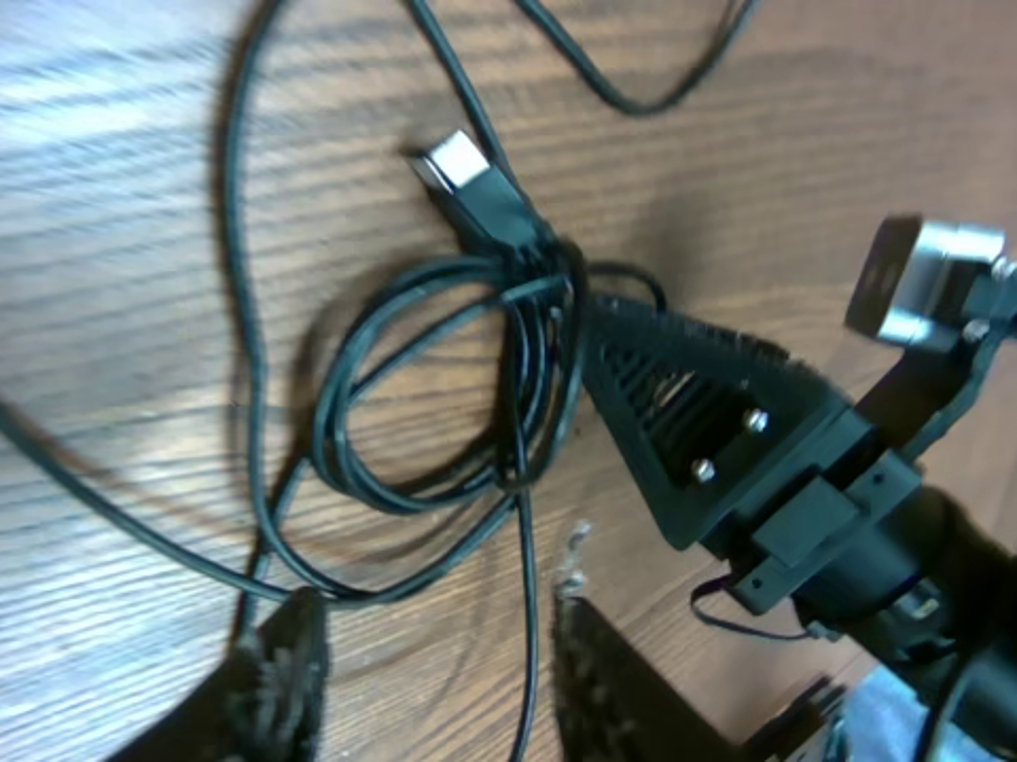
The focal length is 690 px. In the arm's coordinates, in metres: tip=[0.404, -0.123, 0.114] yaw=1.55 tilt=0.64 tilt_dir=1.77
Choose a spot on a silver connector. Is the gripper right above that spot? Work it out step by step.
Silver connector: at (454, 161)
Where the gripper would land: (182, 386)
Error right in the image ≈ 0.085 m
Error up in the image ≈ 0.060 m
Image right, in the arm's axes = (cos(yaw), sin(yaw)) = (cos(1.55), sin(1.55)) = (0.021, 1.000)
Image up, in the arm's axes = (-sin(yaw), cos(yaw)) = (-1.000, 0.021)
Move = error right × image right + error up × image up = 0.085 × (0.021, 1.000) + 0.060 × (-1.000, 0.021) = (-0.058, 0.086) m
Goal = tip + move = (0.404, -0.123) + (-0.058, 0.086) = (0.346, -0.037) m
Length of the move = √((-0.058)² + 0.086²) = 0.104 m
Lined up (within 0.02 m)? 0.104 ≥ 0.02, so no
